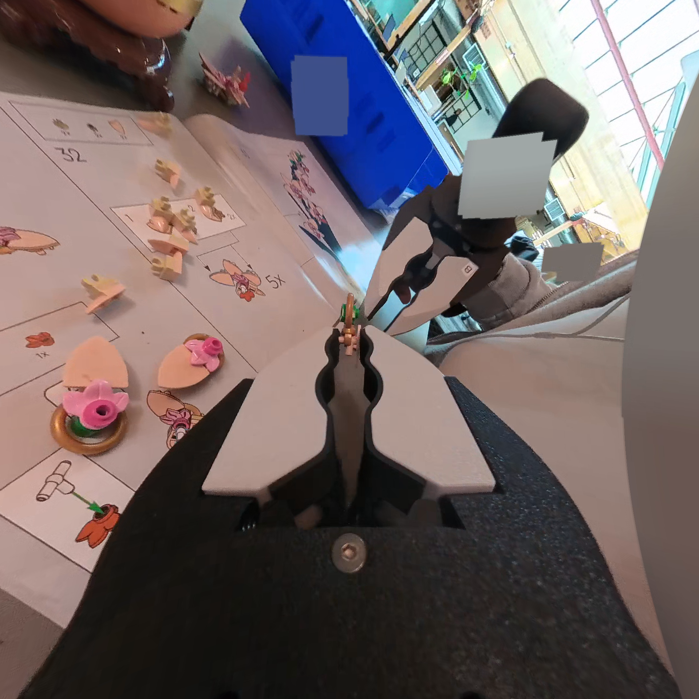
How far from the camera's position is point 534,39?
4034 millimetres

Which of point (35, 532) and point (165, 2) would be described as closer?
point (35, 532)

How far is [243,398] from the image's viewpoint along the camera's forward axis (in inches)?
3.44

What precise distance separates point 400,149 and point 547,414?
31.1 cm

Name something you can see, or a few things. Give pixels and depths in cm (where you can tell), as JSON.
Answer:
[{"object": "blue bin", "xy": [378, 125], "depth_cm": 33.2}, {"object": "open instruction booklet", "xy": [113, 287], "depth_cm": 11.0}, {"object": "glossy pink flower", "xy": [96, 406], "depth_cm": 8.6}, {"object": "small gold ring assembly", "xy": [350, 321]}]

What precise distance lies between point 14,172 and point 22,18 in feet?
0.261

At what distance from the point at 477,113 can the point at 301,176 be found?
20.083 ft

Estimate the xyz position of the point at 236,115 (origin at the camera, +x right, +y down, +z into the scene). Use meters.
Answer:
(-0.100, -0.206, 0.259)

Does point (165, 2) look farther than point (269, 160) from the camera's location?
No

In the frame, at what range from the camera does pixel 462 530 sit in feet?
0.183

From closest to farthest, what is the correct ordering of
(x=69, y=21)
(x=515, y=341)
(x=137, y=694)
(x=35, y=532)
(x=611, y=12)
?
(x=137, y=694)
(x=35, y=532)
(x=69, y=21)
(x=515, y=341)
(x=611, y=12)

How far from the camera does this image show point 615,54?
3.922 meters

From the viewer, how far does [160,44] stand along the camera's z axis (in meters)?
0.173

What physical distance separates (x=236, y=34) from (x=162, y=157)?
1.038 ft

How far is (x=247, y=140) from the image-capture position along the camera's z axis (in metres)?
0.247

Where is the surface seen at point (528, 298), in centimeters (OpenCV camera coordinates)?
(20.5, -5.8, 33.6)

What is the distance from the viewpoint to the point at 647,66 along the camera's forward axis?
3.799 m

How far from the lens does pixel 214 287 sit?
0.155 m
